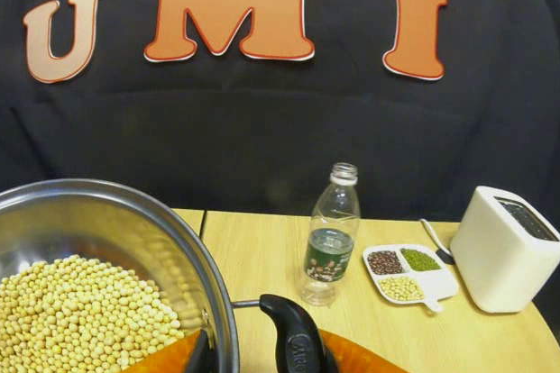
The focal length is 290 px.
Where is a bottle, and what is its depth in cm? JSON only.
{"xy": [333, 231], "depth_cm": 33.3}
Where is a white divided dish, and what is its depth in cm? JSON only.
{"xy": [436, 280], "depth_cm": 40.7}
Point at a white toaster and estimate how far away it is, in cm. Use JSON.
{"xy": [485, 247], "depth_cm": 35.9}
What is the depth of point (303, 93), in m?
0.569
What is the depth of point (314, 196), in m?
0.699
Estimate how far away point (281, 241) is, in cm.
54.8
